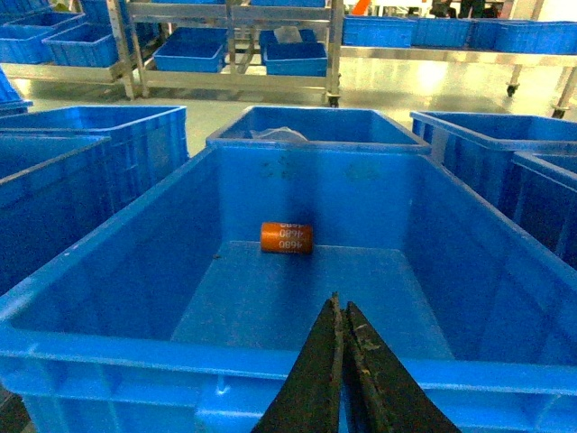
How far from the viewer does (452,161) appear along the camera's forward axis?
2.376 ft

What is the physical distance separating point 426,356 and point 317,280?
0.578ft

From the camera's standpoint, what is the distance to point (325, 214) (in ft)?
1.865

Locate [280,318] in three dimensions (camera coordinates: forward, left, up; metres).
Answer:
(0.434, 0.017, -0.114)

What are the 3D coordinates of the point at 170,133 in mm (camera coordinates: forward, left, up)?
(878, 301, 220)

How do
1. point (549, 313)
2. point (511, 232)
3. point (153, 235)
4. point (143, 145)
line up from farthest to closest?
1. point (143, 145)
2. point (153, 235)
3. point (511, 232)
4. point (549, 313)

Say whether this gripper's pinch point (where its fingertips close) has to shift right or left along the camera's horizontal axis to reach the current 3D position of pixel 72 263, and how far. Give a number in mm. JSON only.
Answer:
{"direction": "left", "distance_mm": 143}

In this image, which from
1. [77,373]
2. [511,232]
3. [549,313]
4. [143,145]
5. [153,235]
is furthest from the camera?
[143,145]

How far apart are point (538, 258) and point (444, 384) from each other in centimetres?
15.8

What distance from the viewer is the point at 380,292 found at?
19.08 inches

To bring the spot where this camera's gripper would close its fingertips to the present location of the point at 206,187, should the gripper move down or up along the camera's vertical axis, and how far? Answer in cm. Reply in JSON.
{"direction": "up", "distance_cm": 7.2}

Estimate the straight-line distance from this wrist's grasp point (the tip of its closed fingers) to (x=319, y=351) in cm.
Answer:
2.5

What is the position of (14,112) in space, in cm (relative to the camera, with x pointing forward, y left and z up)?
(94.7, 73.3, 29.2)

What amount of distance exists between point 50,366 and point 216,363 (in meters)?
0.075

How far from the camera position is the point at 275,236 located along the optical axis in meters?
0.547

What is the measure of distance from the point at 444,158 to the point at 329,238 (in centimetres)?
35.7

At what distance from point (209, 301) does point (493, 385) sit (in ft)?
1.201

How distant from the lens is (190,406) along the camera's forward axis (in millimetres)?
160

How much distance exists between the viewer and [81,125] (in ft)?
3.293

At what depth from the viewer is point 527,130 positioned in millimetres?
979

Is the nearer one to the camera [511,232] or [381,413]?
[381,413]

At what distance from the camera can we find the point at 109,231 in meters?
0.260

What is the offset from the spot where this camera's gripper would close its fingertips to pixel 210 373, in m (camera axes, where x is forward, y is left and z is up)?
(0.054, 0.045, -0.041)

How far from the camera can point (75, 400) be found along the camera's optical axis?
6.61 inches

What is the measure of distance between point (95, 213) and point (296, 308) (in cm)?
33.6

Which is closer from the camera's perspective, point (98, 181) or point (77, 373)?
point (77, 373)

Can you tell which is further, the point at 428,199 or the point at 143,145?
the point at 143,145
